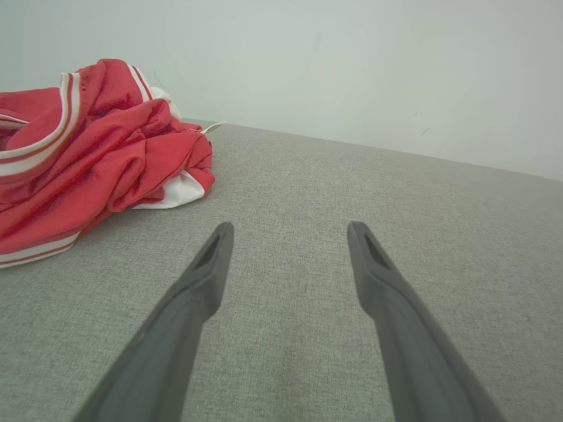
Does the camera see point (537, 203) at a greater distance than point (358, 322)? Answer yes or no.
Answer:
yes
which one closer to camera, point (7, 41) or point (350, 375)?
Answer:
point (350, 375)
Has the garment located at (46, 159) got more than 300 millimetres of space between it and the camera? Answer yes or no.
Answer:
no
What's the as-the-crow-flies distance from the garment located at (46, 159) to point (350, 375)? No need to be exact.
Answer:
241 millimetres
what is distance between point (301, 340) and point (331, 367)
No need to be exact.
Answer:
25 millimetres
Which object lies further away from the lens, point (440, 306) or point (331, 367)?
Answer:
point (440, 306)
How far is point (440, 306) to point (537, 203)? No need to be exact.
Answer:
275 millimetres
